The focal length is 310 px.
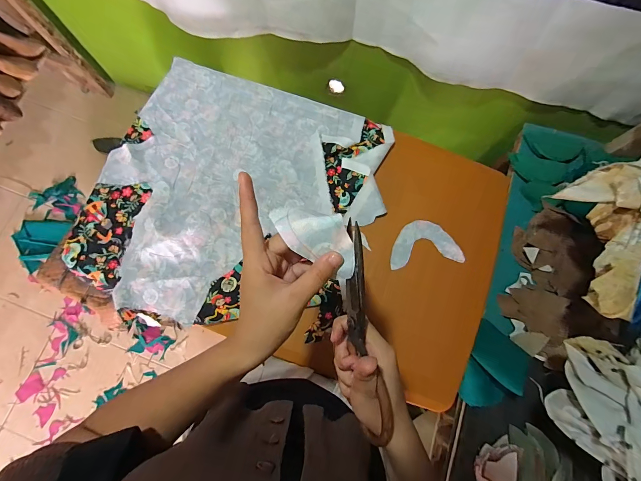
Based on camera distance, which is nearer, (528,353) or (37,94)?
(528,353)

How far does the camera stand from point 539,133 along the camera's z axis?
2.369 ft

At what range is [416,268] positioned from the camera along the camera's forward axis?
1.869 ft

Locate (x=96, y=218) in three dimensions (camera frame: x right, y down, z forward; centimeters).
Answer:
(-41.0, -4.1, 57.0)

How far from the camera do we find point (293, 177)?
1.954 ft

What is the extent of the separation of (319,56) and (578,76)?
61.3cm

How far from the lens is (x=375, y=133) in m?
0.630

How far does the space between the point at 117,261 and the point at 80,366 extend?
36.09 inches

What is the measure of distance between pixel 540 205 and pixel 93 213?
3.001ft

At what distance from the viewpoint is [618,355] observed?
410 mm

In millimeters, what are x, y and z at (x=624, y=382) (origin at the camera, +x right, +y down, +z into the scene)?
(371, 173, 380)

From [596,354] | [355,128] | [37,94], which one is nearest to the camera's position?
[596,354]

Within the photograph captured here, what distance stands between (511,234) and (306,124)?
50.2cm

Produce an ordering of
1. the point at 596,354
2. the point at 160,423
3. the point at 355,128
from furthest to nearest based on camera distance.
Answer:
the point at 355,128 → the point at 596,354 → the point at 160,423

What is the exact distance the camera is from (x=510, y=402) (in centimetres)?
61.6

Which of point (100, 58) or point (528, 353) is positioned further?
point (100, 58)

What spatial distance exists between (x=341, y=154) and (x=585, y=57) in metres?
0.517

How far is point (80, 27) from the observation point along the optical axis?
3.578ft

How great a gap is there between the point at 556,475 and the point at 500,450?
0.282ft

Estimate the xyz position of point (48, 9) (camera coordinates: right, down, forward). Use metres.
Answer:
(-0.885, -0.750, 1.011)

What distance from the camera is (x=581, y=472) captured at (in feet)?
1.747

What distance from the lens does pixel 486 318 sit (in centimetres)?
66.2
